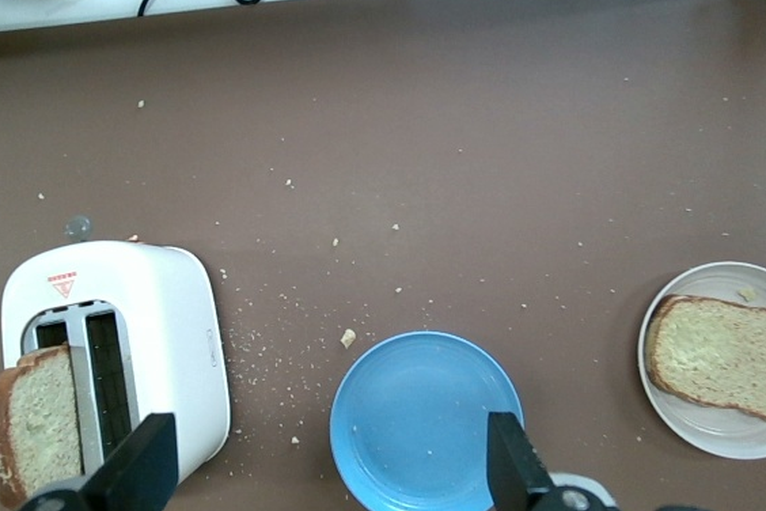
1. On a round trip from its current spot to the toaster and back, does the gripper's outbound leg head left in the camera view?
yes
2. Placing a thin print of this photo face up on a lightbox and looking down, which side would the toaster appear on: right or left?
left
